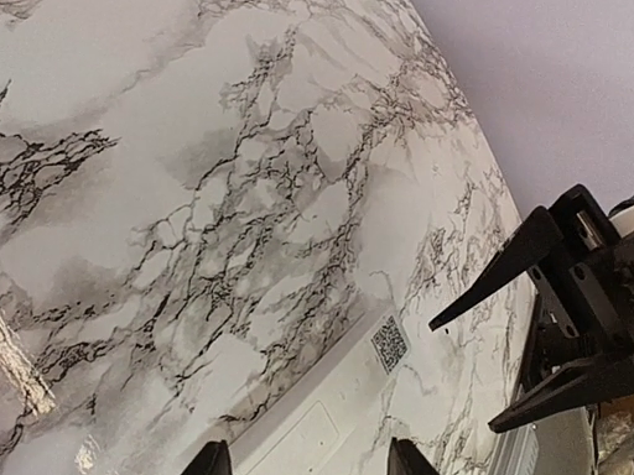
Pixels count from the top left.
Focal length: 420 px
(1) From where this photo was taken, how far away is the spot at (479,264)? Tell me briefly.
Solution: It's roughly 43.5 centimetres from the lens.
(2) Does the spot at (5,175) lie farther from the camera than the spot at (571,163)? (Y/N)
Solution: N
(3) Estimate depth: the spot at (98,299). Tell me briefly.
Solution: Somewhere near 14.8 centimetres.
